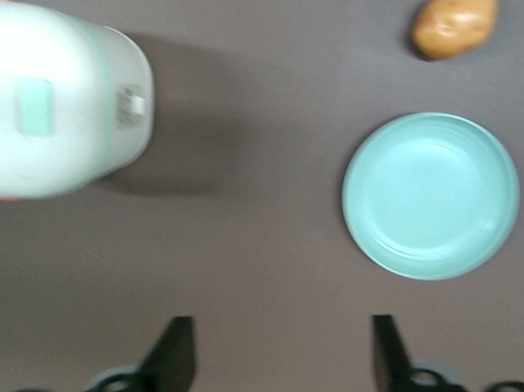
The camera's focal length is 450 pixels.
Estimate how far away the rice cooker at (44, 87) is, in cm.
37.1
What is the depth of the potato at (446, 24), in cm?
44.5
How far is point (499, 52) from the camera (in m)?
0.513
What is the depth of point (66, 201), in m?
0.550
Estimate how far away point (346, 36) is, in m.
0.513
